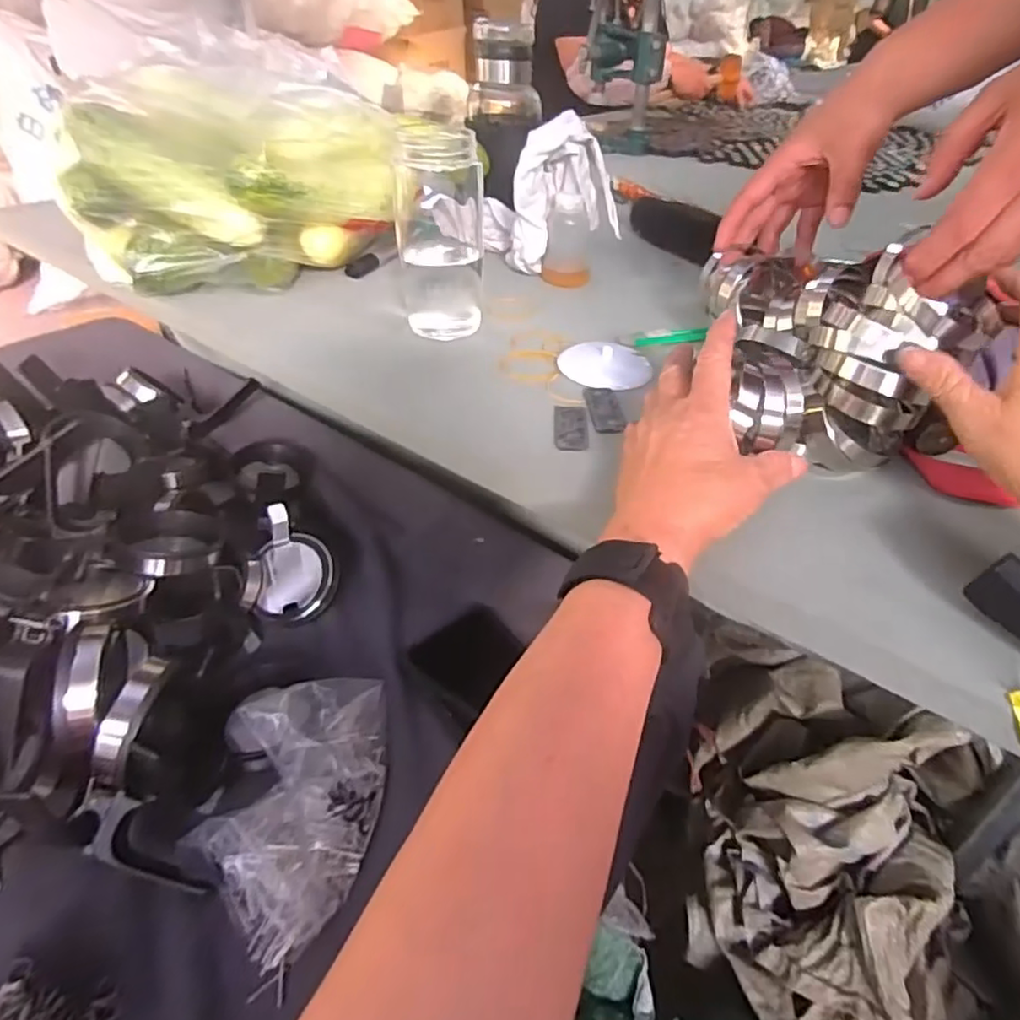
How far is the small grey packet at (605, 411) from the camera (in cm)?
45.5
